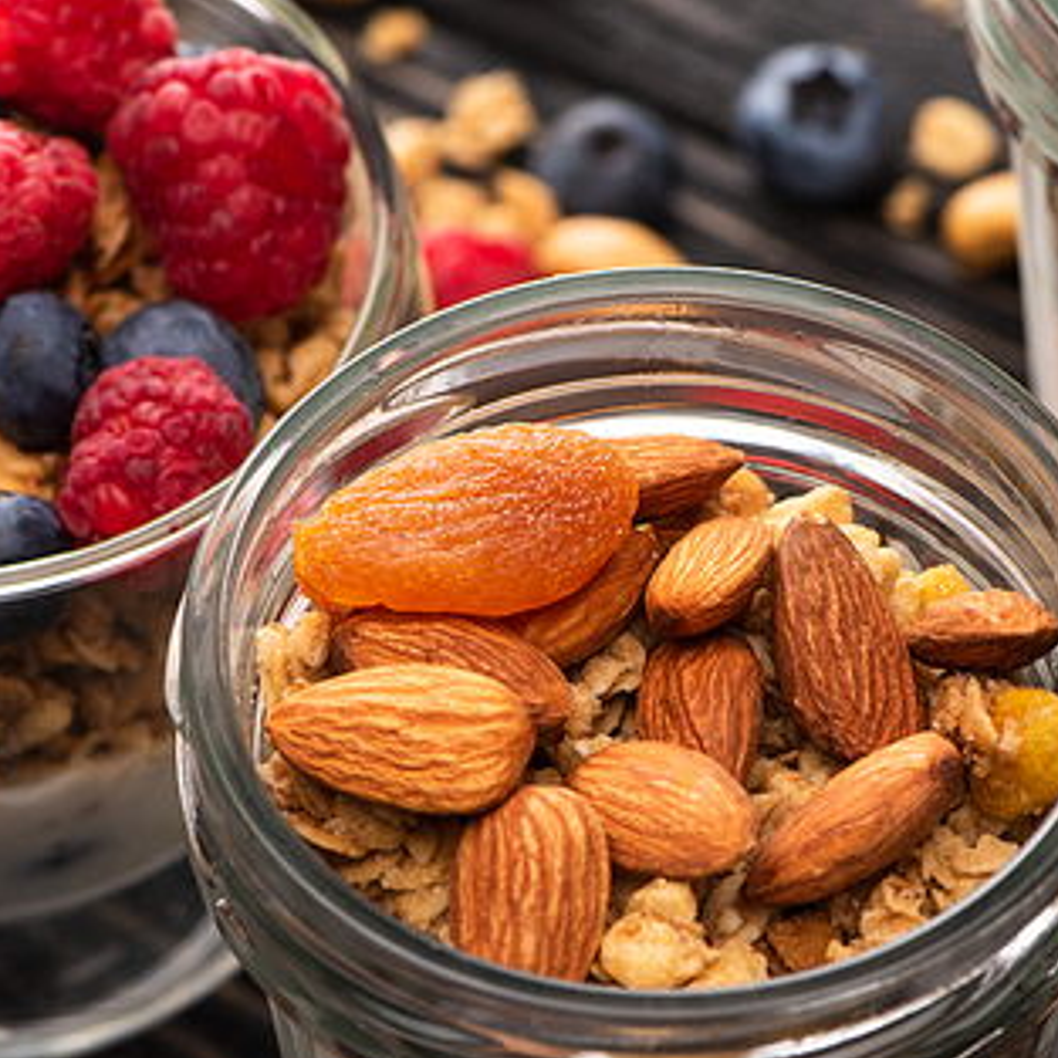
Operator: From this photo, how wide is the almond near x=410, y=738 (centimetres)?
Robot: 1.1 centimetres.
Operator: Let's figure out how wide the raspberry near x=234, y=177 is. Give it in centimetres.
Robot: 2.1 centimetres.
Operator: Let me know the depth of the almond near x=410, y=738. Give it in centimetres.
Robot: 31.7 centimetres.
